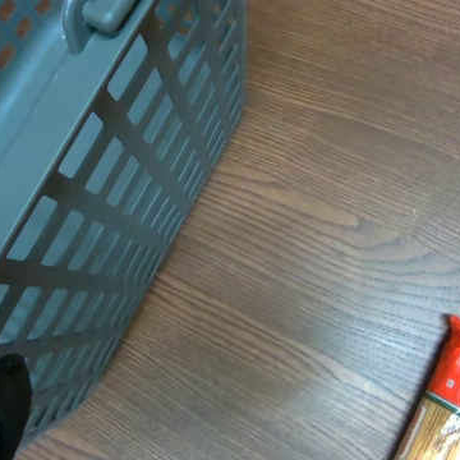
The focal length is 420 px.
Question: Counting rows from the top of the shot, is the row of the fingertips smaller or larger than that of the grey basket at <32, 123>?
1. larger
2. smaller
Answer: 1

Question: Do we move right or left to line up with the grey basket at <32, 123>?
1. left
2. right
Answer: 1

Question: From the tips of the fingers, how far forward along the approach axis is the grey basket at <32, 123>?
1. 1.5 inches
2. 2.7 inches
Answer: 2

